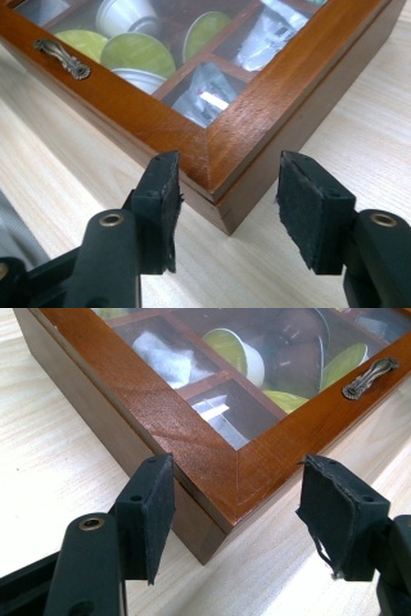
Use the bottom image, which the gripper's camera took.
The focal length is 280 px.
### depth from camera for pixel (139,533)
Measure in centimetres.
7.1

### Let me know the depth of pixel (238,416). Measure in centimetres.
12.5

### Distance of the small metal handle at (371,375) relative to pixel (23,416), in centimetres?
20.9

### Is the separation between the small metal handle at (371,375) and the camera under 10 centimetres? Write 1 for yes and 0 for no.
0

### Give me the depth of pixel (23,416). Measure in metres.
0.174

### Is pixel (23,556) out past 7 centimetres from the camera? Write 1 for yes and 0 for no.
1

